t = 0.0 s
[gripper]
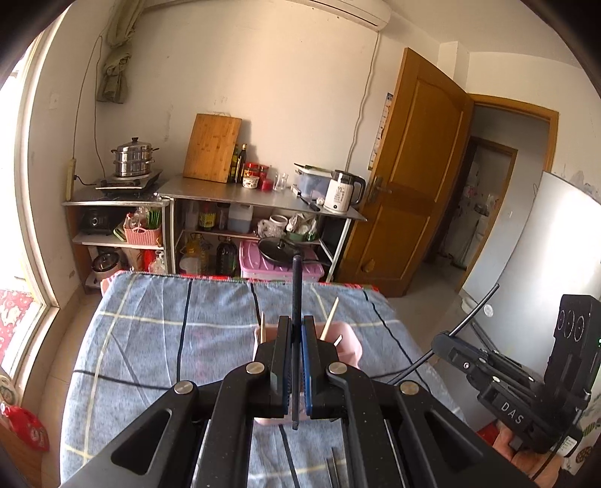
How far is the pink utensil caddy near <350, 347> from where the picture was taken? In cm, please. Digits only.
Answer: 33.6
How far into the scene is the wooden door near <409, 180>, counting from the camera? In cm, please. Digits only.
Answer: 139.9
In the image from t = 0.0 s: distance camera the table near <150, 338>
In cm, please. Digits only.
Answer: 37.2
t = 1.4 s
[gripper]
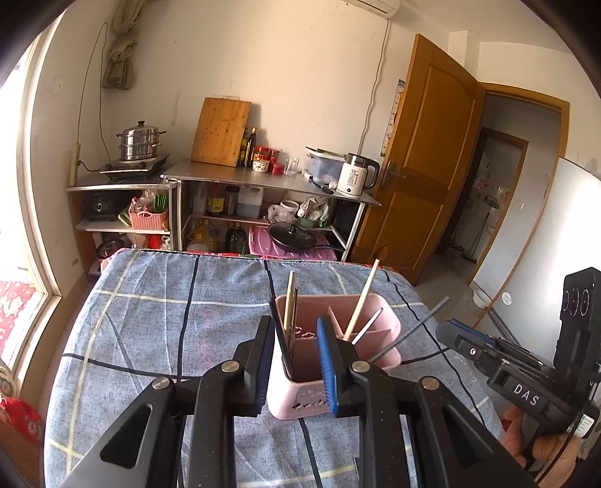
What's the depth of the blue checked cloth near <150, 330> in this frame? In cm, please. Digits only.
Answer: 31.1
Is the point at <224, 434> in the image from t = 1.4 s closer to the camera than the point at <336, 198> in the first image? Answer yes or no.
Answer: yes
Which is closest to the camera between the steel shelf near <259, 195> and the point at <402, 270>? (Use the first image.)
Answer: steel shelf near <259, 195>
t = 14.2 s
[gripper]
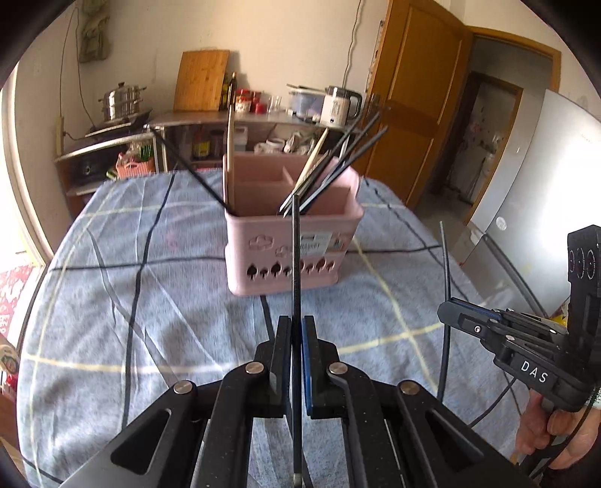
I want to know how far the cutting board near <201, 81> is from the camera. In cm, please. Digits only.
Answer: 100.6
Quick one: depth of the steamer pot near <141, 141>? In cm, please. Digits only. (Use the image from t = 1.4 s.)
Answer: 90.4
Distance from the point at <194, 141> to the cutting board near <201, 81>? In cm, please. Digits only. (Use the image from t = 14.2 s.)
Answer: 41.8
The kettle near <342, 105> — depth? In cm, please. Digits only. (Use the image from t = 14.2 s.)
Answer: 101.6
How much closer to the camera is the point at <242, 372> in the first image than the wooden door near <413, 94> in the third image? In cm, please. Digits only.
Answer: 100.0
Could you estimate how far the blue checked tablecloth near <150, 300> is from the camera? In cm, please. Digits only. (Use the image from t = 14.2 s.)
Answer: 23.7
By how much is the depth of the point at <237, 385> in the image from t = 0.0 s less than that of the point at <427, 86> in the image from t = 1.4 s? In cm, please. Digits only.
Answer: 89.6
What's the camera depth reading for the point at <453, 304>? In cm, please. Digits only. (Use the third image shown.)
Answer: 14.9
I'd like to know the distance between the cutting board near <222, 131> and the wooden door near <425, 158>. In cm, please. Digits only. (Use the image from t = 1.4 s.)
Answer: 133.1
